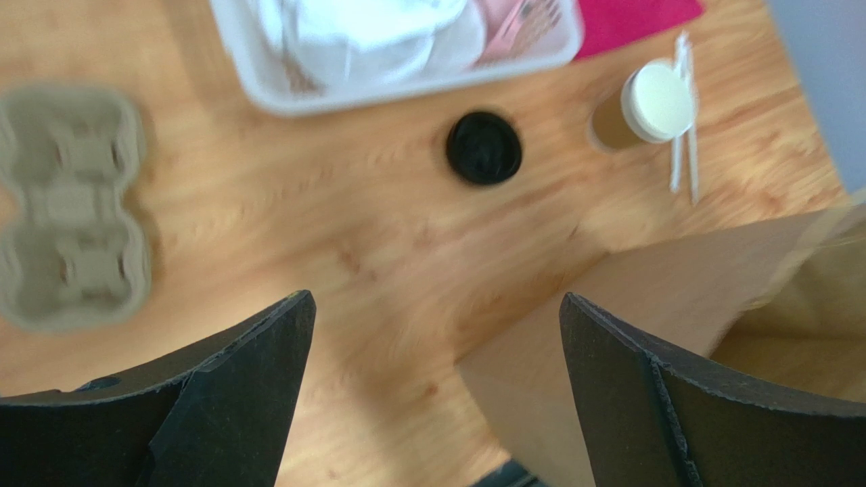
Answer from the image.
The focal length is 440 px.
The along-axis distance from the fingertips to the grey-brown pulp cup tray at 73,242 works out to 17.5 cm.
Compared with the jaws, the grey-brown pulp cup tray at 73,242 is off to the left.
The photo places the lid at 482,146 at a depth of 51.4 cm.
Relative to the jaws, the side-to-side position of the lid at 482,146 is 4.9 cm right.
